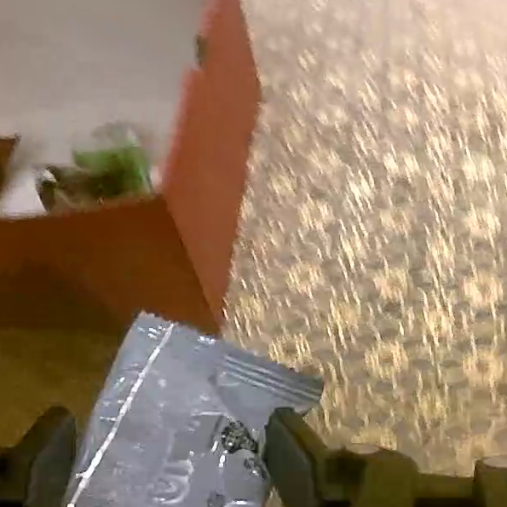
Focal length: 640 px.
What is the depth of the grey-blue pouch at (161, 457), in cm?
13.9
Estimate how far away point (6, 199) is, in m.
0.43
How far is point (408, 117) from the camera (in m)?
0.38
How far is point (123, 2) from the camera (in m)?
0.40
